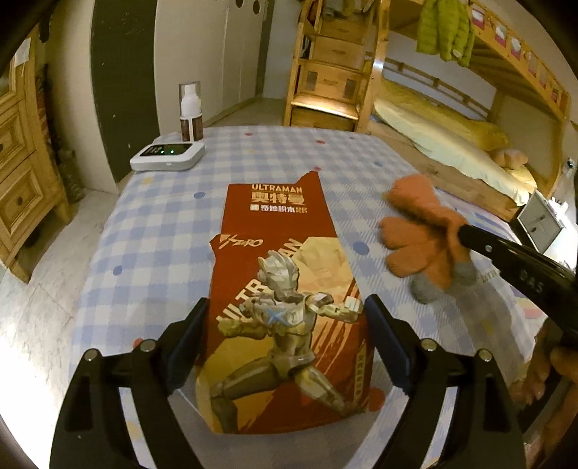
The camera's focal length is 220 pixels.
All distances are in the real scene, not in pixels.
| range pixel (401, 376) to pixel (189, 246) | 6.2 inches |
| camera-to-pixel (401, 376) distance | 2.6 inches |
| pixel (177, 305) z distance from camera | 4.9 inches |
